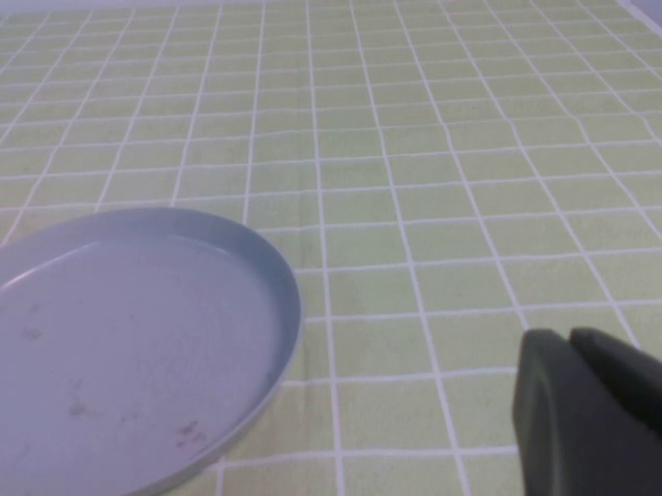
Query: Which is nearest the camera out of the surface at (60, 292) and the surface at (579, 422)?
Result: Looking at the surface at (60, 292) and the surface at (579, 422), the camera sits closer to the surface at (579, 422).
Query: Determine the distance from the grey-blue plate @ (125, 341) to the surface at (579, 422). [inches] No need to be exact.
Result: The Euclidean distance from the grey-blue plate @ (125, 341) to the surface at (579, 422) measures 11 inches.
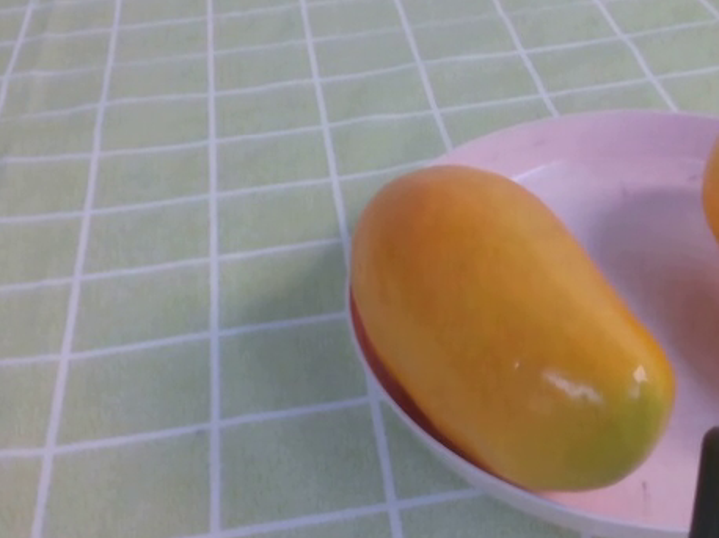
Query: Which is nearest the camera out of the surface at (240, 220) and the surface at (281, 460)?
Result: Looking at the surface at (240, 220) and the surface at (281, 460), the camera sits closer to the surface at (281, 460).
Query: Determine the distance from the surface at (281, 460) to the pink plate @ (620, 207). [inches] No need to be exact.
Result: The Euclidean distance from the surface at (281, 460) to the pink plate @ (620, 207) measures 6 inches.
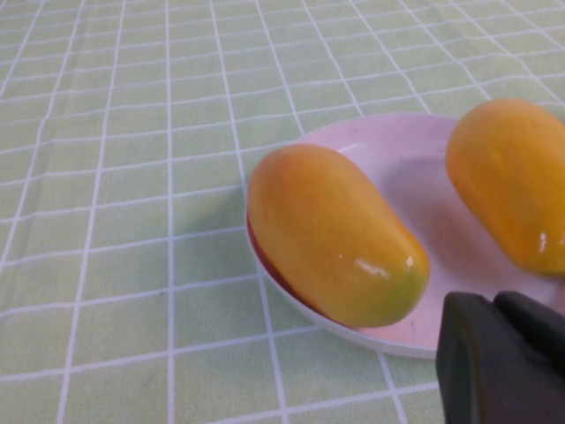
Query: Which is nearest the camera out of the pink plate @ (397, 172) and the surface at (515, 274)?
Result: Looking at the pink plate @ (397, 172) and the surface at (515, 274), the camera sits closer to the surface at (515, 274).
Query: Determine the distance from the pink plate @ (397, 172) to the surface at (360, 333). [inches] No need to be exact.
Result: The Euclidean distance from the pink plate @ (397, 172) to the surface at (360, 333) measures 5 inches.
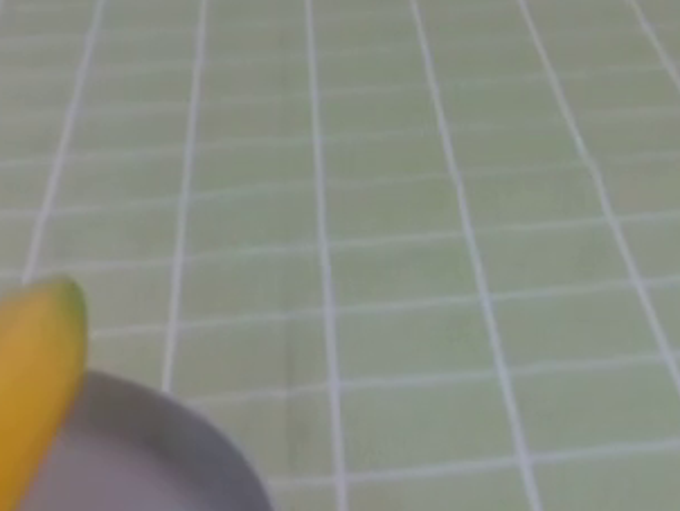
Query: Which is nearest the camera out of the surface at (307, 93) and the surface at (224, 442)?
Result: Looking at the surface at (307, 93) and the surface at (224, 442), the camera sits closer to the surface at (224, 442).
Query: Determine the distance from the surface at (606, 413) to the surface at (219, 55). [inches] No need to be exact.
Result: The Euclidean distance from the surface at (606, 413) to the surface at (219, 55) measures 12 inches.
